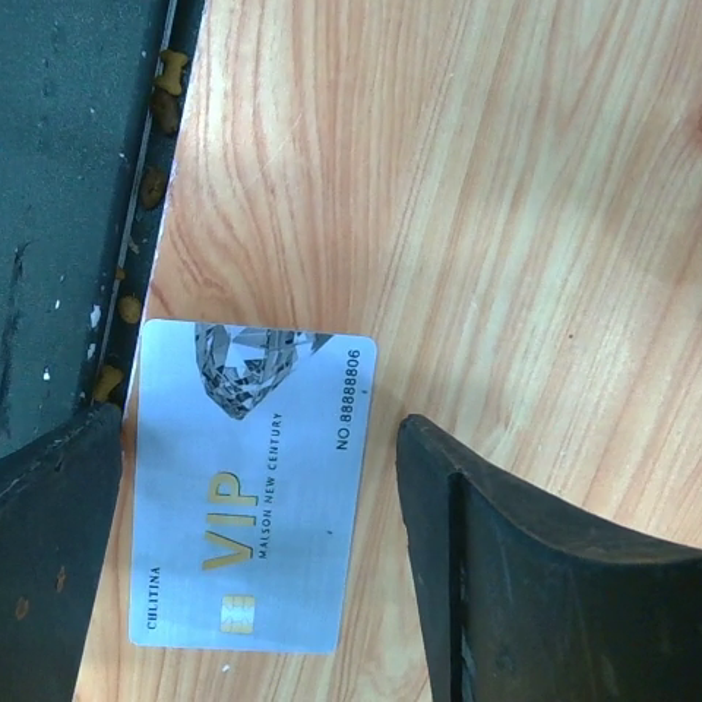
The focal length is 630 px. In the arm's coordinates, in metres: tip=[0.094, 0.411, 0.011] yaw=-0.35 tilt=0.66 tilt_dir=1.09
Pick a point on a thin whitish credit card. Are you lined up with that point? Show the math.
Thin whitish credit card: at (252, 394)
Where the gripper would land if it went straight down: (258, 423)
Error right in the picture ~ -0.001 m
Error up in the picture ~ 0.007 m
Picture right, in the arm's axes = (cos(yaw), sin(yaw)) = (cos(-0.35), sin(-0.35)) = (0.939, -0.343)
Picture up, in the arm's axes = (-sin(yaw), cos(yaw)) = (0.343, 0.939)
Move = error right * picture right + error up * picture up = -0.001 * (0.939, -0.343) + 0.007 * (0.343, 0.939) = (0.001, 0.007) m
Goal = tip + move = (0.094, 0.411) + (0.001, 0.007) = (0.095, 0.418) m
Distance to move = sqrt(0.001**2 + 0.007**2) = 0.007 m
Lined up (within 0.02 m)? 0.007 < 0.02, so yes
